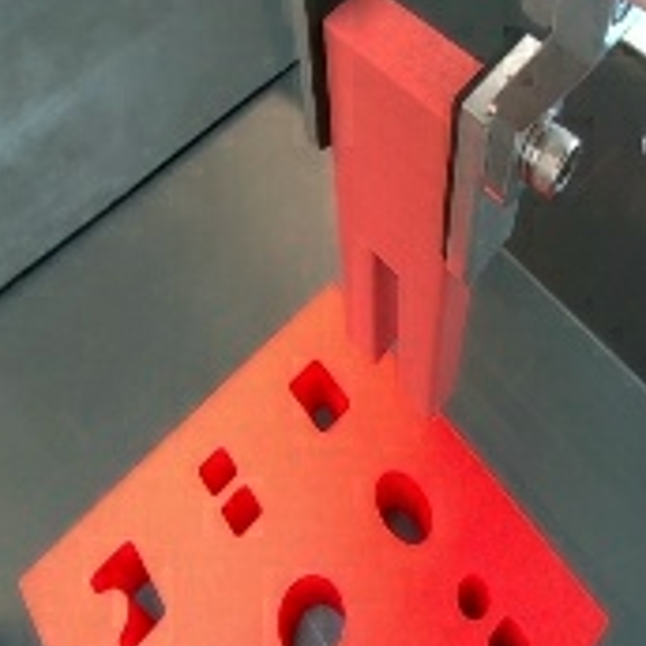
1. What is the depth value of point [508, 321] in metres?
0.439 meters
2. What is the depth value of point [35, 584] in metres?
0.339 meters
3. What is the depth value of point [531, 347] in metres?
0.428 meters
